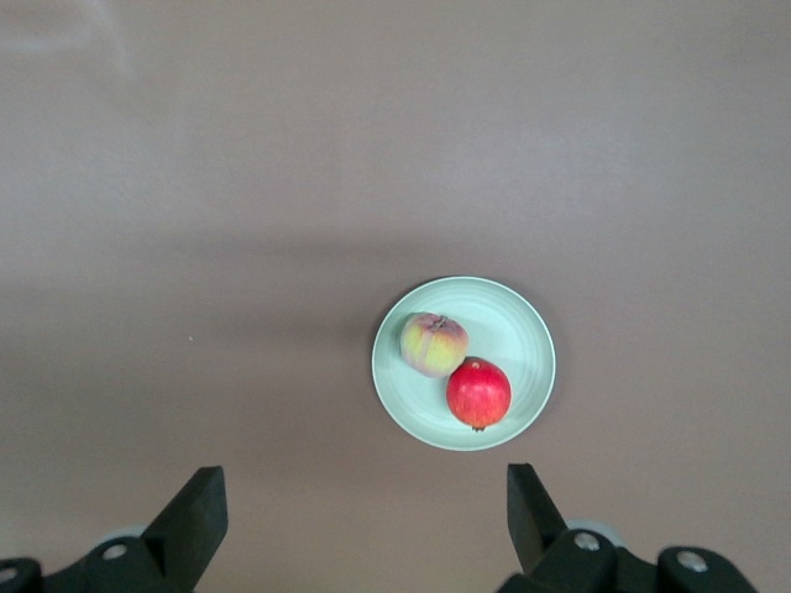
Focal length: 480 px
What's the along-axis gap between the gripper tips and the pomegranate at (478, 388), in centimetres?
37.5 cm
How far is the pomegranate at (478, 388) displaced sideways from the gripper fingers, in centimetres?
Right: 10.6 cm
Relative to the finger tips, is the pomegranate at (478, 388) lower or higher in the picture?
Higher
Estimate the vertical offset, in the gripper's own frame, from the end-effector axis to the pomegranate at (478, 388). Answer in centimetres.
Down: 8.7 cm
